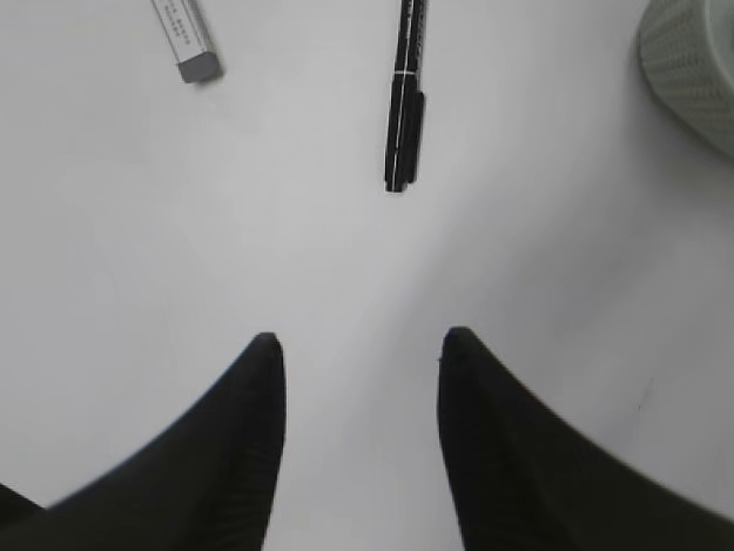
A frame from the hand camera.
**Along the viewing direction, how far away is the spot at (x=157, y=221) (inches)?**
10.3 in.

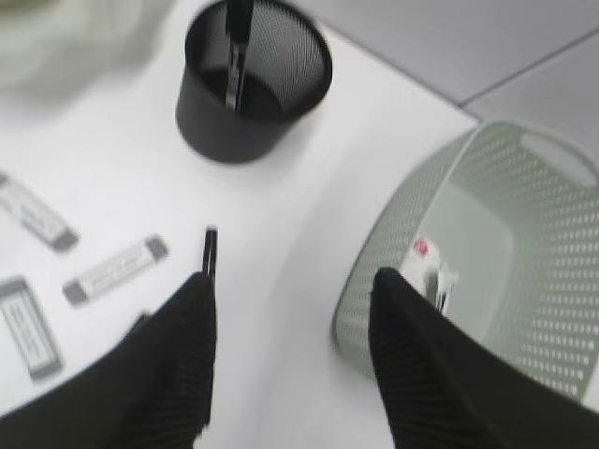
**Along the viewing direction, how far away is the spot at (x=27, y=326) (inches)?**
10.5 in.

